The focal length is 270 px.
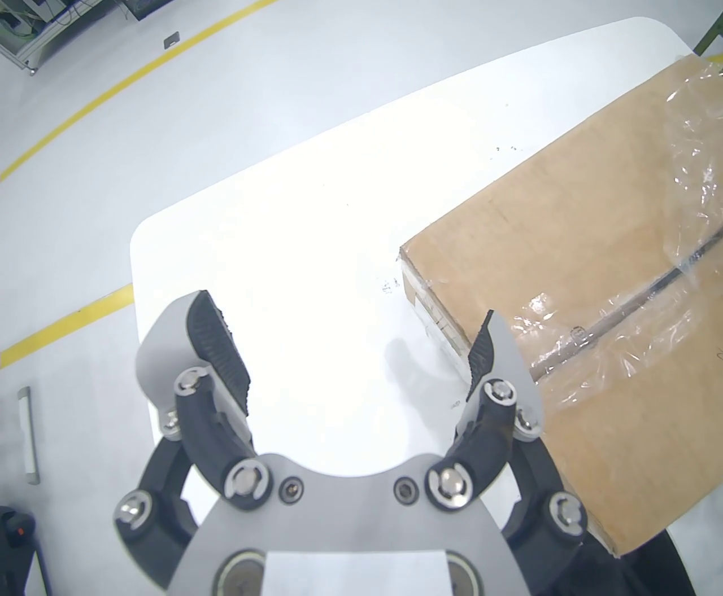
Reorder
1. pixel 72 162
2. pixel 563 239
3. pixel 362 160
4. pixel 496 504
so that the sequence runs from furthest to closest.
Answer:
pixel 72 162 → pixel 362 160 → pixel 496 504 → pixel 563 239

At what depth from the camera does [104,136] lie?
1.52 metres

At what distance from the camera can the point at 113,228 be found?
52.67 inches

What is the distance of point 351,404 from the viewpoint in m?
0.34

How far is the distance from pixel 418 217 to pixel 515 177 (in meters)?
0.18

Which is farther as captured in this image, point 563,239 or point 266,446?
point 266,446

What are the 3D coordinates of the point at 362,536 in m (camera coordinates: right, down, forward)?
(0.002, 0.047, 0.052)

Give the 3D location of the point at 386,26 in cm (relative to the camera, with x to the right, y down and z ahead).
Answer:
(17.7, -141.6, 130.4)

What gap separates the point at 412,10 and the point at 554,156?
1.81 meters

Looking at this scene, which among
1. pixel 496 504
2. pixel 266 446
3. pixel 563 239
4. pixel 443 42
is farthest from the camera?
pixel 443 42

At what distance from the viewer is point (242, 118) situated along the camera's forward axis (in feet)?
4.36

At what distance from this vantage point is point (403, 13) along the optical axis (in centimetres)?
131.0

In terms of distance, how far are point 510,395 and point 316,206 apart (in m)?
0.38

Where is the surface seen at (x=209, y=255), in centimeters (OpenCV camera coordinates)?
(-22.8, -7.2, 42.7)

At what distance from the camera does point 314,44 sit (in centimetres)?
135.6

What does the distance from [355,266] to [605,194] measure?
0.872 feet

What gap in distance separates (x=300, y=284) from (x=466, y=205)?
0.833 feet

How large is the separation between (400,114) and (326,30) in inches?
60.43

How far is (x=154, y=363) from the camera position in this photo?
0.08 metres

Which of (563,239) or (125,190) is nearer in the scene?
(563,239)

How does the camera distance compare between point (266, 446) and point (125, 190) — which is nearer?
point (266, 446)

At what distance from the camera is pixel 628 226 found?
0.556 feet

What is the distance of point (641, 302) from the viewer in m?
0.16
